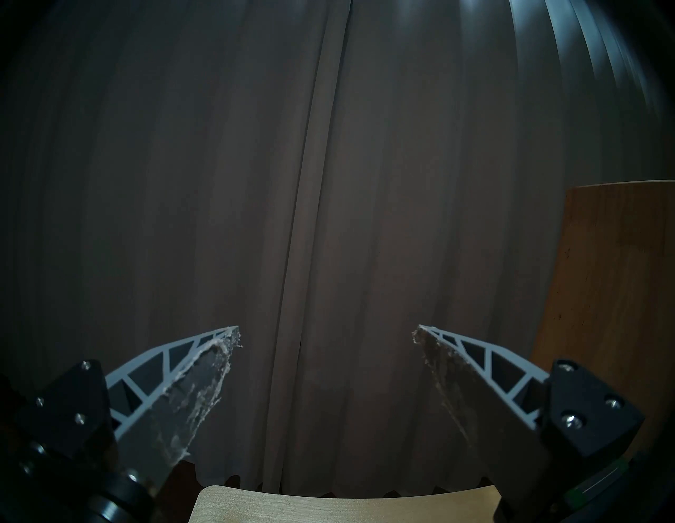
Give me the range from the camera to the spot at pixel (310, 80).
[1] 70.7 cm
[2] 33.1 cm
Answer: [1]
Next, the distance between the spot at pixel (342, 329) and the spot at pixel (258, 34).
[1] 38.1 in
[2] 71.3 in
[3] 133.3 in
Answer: [1]
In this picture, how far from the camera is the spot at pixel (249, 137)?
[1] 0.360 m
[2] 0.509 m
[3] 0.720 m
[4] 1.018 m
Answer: [3]
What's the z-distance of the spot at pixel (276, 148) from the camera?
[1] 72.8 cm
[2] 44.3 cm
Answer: [1]
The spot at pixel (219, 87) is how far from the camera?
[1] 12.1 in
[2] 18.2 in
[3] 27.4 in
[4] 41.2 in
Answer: [3]
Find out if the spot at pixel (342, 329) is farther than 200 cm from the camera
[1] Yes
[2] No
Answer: [2]
